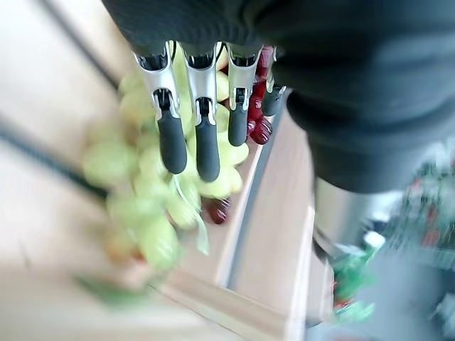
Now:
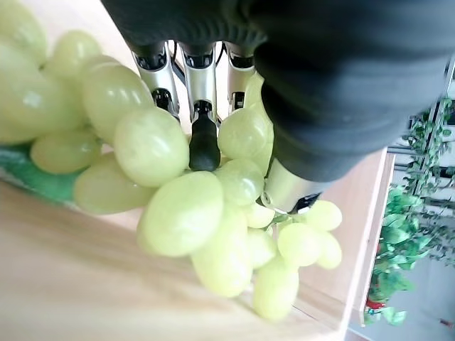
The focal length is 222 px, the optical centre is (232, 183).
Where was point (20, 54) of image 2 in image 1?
out of view
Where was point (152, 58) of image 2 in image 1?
on the gripper
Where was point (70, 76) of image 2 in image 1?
out of view
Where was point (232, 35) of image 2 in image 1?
on the gripper
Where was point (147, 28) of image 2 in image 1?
on the gripper
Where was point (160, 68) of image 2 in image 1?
on the gripper
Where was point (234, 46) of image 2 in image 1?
on the gripper
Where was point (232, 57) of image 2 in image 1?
on the gripper
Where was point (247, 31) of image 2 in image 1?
on the gripper
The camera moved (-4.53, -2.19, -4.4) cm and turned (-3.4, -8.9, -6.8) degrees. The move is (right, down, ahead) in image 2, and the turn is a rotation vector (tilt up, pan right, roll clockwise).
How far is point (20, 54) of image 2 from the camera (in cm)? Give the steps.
Same point in image 1: out of view, so can't triangulate
Depth ≈ 8.7 cm
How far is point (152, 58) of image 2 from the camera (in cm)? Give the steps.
Same point in image 1: it moves with the camera, so can't triangulate
Depth ≈ 10.5 cm
